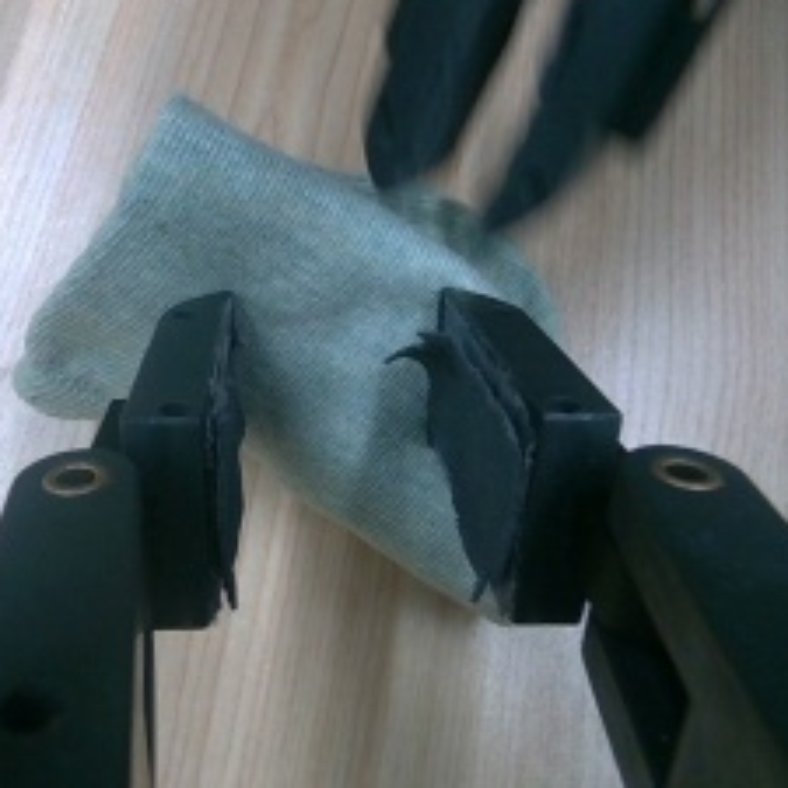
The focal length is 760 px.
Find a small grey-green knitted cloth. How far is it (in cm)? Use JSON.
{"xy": [337, 253], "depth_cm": 9.2}
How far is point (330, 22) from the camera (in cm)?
15.5
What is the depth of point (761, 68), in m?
0.149
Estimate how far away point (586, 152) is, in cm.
9.3
